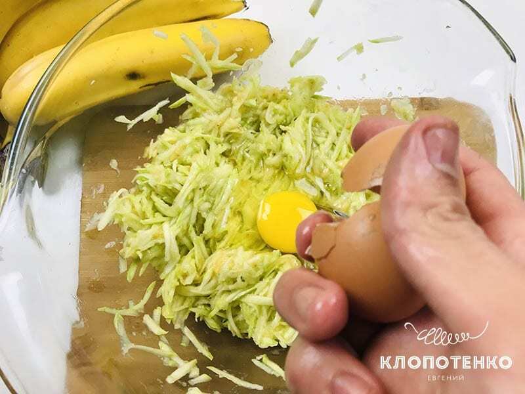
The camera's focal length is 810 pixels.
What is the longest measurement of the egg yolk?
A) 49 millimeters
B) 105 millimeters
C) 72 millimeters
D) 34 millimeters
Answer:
D) 34 millimeters
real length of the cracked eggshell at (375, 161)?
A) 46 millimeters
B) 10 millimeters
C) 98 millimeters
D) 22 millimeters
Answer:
A) 46 millimeters
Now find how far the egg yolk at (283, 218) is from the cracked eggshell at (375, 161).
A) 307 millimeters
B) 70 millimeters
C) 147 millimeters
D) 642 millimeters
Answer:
C) 147 millimeters
